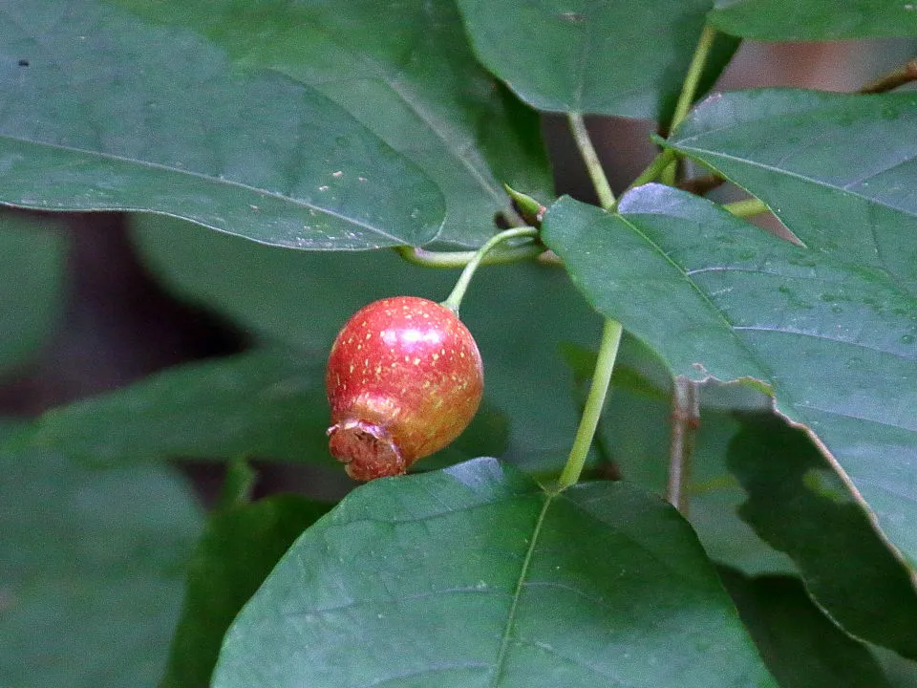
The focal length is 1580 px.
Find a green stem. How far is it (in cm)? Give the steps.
Position in the image: (593, 404)
Edges: (565, 488), (616, 320)
Size in pixels = √((616 - 565)² + (488 - 320)²) = 176 px
Real size ≈ 1.8 cm
Distance = focal length · real size / size in pixels = 1580 · 1.8 / 176 = 16.2 cm
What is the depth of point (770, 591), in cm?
19.0
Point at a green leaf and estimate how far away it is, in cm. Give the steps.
Position in the image: (223, 417)
Edges: (10, 443), (502, 417)
Size in pixels = √((502 - 10)² + (443 - 417)²) = 493 px
Real size ≈ 7.0 cm
Distance = focal length · real size / size in pixels = 1580 · 7.0 / 493 = 22.4 cm
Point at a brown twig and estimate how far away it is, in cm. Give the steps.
Position in the image: (682, 440)
Edges: (676, 508), (687, 378)
Size in pixels = √((687 - 676)² + (508 - 378)²) = 130 px
Real size ≈ 1.5 cm
Distance = focal length · real size / size in pixels = 1580 · 1.5 / 130 = 18.2 cm
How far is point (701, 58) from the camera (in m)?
0.19
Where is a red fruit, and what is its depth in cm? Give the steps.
Position in the image: (399, 384)
Edges: (357, 478), (437, 304)
Size in pixels = √((437 - 357)² + (478 - 304)²) = 192 px
Real size ≈ 1.8 cm
Distance = focal length · real size / size in pixels = 1580 · 1.8 / 192 = 14.8 cm
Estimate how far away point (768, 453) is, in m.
0.19
